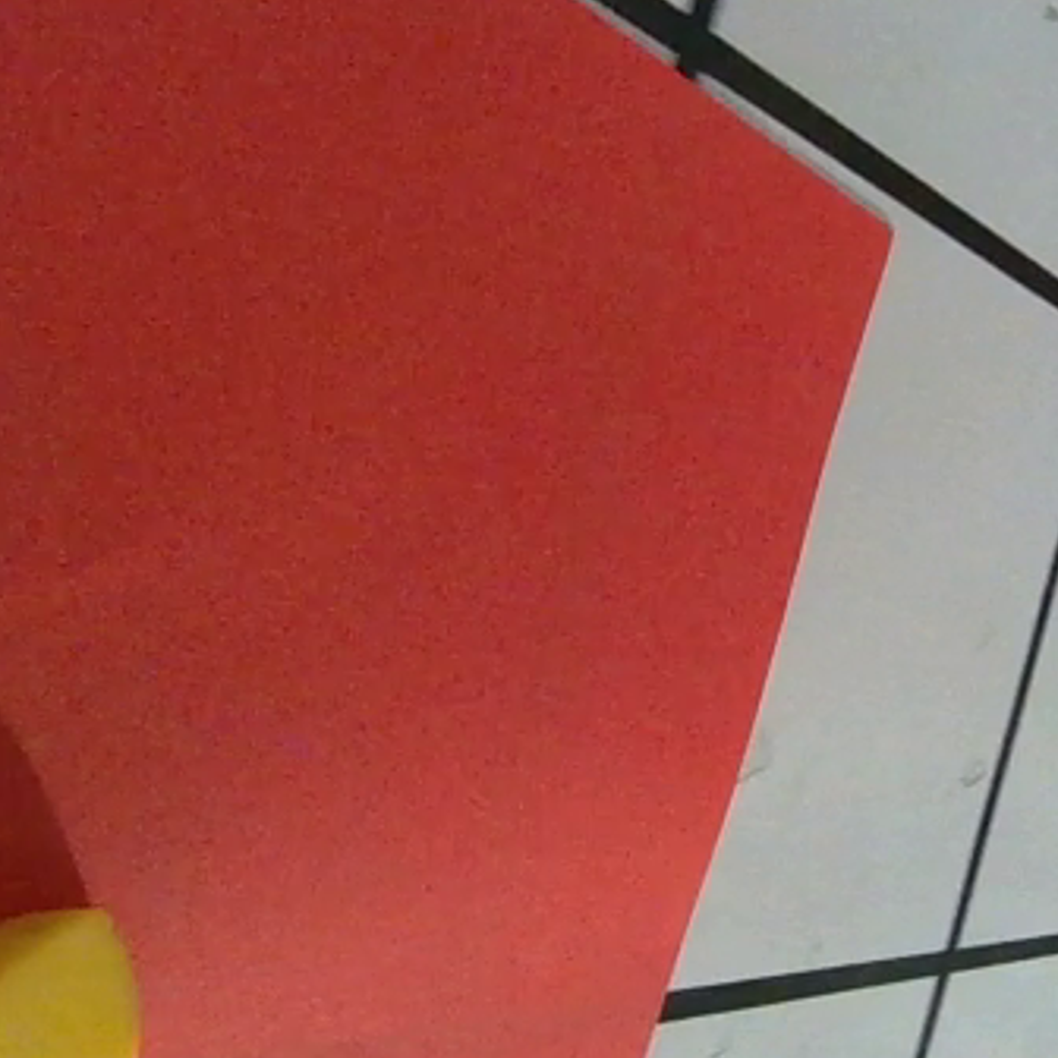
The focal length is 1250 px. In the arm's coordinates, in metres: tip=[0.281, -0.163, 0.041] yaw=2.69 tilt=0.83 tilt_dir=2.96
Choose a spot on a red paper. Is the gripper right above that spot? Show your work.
Red paper: pixel (262, 373)
Going straight down, the gripper lands at: (443, 819)
Error right in the image ≈ -0.014 m
Error up in the image ≈ 0.043 m
Image right, in the arm's axes = (cos(yaw), sin(yaw)) = (cos(2.69), sin(2.69)) = (-0.900, 0.436)
Image up, in the arm's axes = (-sin(yaw), cos(yaw)) = (-0.436, -0.900)
Move = error right * image right + error up * image up = -0.014 * (-0.900, 0.436) + 0.043 * (-0.436, -0.900) = (-0.006, -0.045) m
New position = tip + move = (0.281, -0.163) + (-0.006, -0.045) = (0.275, -0.208) m
Length of the move = sqrt((-0.006)^2 + (-0.045)^2) = 0.045 m
Lined up (within 0.02 m)? 0.045 >= 0.02, so no
